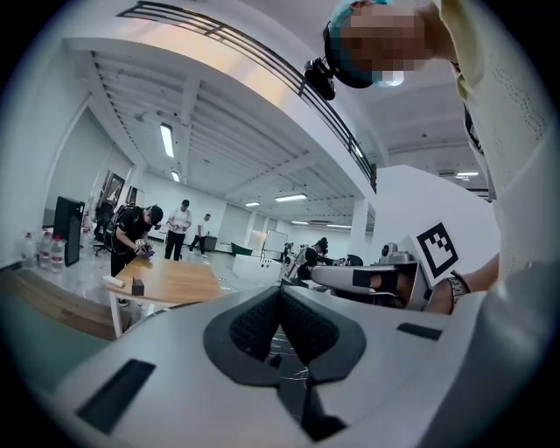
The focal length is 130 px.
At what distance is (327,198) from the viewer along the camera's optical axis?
394.7 centimetres

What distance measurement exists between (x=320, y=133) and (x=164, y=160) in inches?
188.24

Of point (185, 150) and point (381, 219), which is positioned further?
point (381, 219)

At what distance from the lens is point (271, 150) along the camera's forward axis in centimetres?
231.1

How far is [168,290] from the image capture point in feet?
2.862

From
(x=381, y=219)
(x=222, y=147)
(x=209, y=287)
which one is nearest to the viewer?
(x=209, y=287)

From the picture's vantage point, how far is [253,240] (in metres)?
5.745

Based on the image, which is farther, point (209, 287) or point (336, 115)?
point (336, 115)

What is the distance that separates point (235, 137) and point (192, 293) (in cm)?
245.7

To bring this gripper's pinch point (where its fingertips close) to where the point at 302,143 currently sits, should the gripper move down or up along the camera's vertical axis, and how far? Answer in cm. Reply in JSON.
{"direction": "up", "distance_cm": 112.8}

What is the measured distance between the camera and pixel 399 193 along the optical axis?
9.281 ft

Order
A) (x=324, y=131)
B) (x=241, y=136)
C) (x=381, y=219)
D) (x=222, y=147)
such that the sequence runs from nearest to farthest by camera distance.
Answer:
(x=324, y=131) < (x=241, y=136) < (x=222, y=147) < (x=381, y=219)

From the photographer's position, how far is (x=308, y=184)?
3.331 m

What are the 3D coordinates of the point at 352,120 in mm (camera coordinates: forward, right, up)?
(3153, 2235, 3175)

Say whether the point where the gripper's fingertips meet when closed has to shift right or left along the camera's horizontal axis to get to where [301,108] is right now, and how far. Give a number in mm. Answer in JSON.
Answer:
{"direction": "right", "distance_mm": 262}

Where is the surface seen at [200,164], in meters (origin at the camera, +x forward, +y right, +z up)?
(3.360, -2.311, 1.742)

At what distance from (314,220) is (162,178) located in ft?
22.345

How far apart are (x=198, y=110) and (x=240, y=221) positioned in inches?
184.79

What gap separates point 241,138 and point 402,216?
13.543 feet

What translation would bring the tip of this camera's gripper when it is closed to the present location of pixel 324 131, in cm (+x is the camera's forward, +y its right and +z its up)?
(148.9, 62.3, 135.1)

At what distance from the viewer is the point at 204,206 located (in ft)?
17.839

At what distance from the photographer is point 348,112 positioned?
3.010 meters

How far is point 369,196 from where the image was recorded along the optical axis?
282.1 centimetres

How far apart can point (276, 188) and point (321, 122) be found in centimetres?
262.4

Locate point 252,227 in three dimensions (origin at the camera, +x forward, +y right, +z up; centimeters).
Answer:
(573.8, -119.4, -21.0)

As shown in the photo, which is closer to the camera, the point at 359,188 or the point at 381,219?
the point at 359,188

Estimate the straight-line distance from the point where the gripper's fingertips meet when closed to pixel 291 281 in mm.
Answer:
1988
